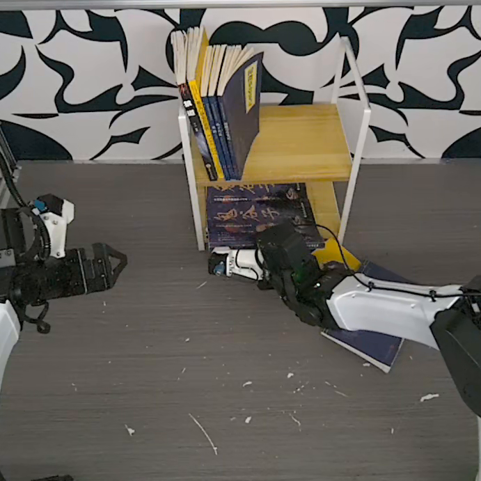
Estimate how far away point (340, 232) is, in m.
1.05
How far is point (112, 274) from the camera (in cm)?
77.0
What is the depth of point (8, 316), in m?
0.55
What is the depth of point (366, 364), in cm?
92.3
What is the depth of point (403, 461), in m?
0.83
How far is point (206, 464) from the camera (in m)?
0.83
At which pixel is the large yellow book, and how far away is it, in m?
(195, 85), 0.778 m
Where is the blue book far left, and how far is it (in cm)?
(221, 74), 82.2 cm
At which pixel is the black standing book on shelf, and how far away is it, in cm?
(183, 65), 79.2 cm
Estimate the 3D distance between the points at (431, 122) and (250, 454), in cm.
82.7
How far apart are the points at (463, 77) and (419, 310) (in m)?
0.74
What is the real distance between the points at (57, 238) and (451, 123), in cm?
92.0
